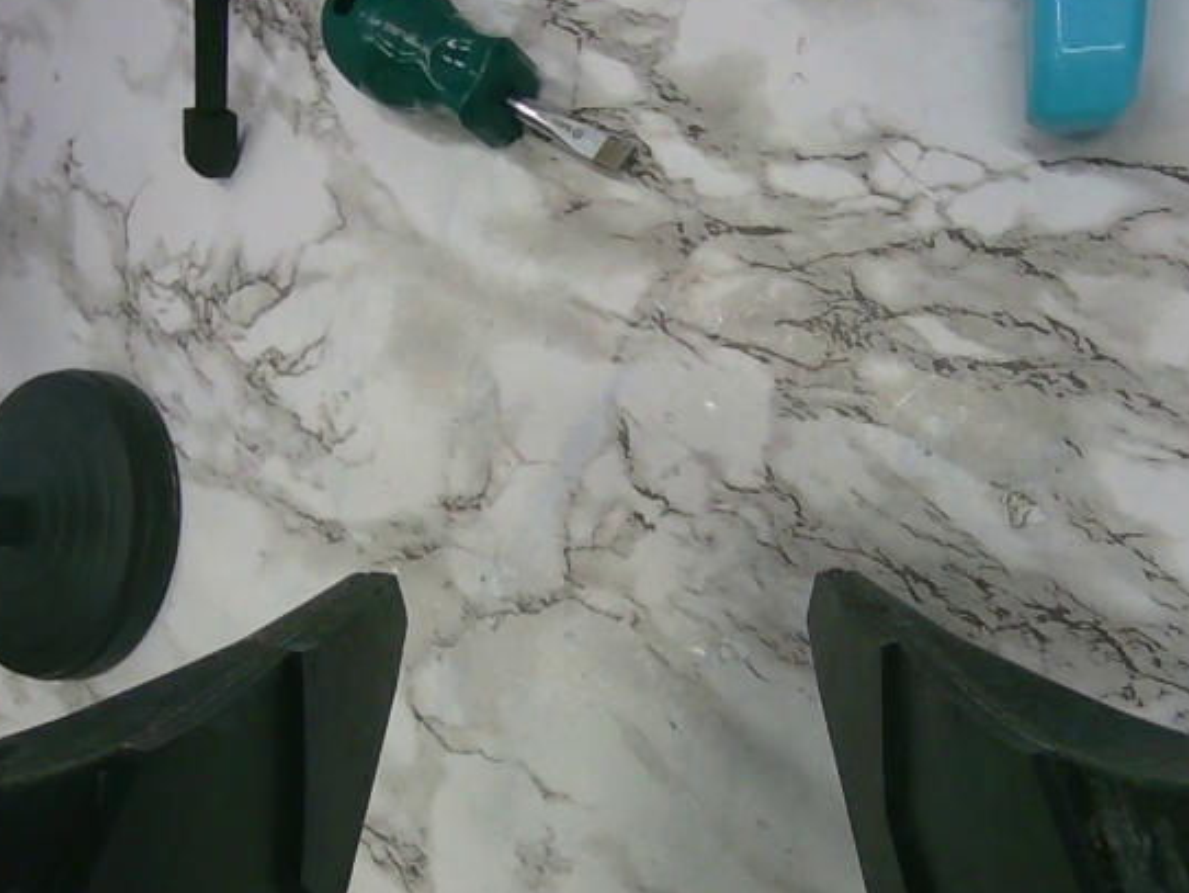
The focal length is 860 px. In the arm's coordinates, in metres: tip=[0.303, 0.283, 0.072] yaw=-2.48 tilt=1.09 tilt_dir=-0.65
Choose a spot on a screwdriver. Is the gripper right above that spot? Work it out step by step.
Screwdriver: pixel (398, 38)
Spot straight below the gripper: (721, 599)
Gap right in the image ≈ -0.071 m
Gap up in the image ≈ 0.144 m
Image right, in the arm's axes = (cos(yaw), sin(yaw)) = (cos(-2.48), sin(-2.48)) = (-0.789, -0.614)
Image up, in the arm's axes = (-sin(yaw), cos(yaw)) = (0.614, -0.789)
Move = gap right · image right + gap up · image up = -0.071 · (-0.789, -0.614) + 0.144 · (0.614, -0.789) = (0.144, -0.070) m
Goal = tip + move = (0.303, 0.283) + (0.144, -0.070) = (0.447, 0.213) m
Distance to move = √(0.144² + (-0.070)²) = 0.160 m
Lined up (within 0.02 m)? 0.160 ≥ 0.02, so no
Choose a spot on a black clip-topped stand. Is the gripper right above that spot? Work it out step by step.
Black clip-topped stand: pixel (60, 525)
Spot straight below the gripper: (721, 599)
Gap right in the image ≈ -0.226 m
Gap up in the image ≈ 0.027 m
Image right, in the arm's axes = (cos(yaw), sin(yaw)) = (cos(-2.48), sin(-2.48)) = (-0.789, -0.614)
Image up, in the arm's axes = (-sin(yaw), cos(yaw)) = (0.614, -0.789)
Move = gap right · image right + gap up · image up = -0.226 · (-0.789, -0.614) + 0.027 · (0.614, -0.789) = (0.195, 0.117) m
Goal = tip + move = (0.303, 0.283) + (0.195, 0.117) = (0.498, 0.400) m
Distance to move = √(0.195² + 0.117²) = 0.227 m
Lined up (within 0.02 m)? 0.227 ≥ 0.02, so no
